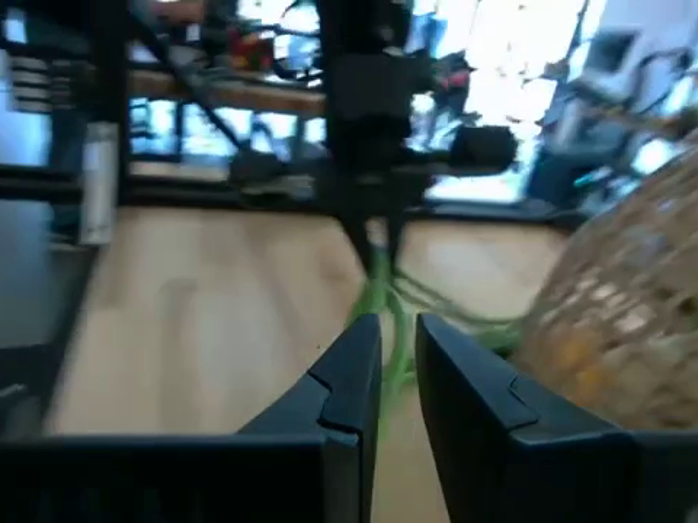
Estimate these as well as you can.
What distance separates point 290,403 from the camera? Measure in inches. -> ~2.6 in.
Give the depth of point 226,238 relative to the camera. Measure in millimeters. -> ~594 mm.
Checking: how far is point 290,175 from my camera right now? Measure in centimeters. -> ~30.5 cm.
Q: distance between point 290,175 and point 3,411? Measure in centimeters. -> ~25.0 cm.
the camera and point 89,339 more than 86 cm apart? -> No.
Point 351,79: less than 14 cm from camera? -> No.
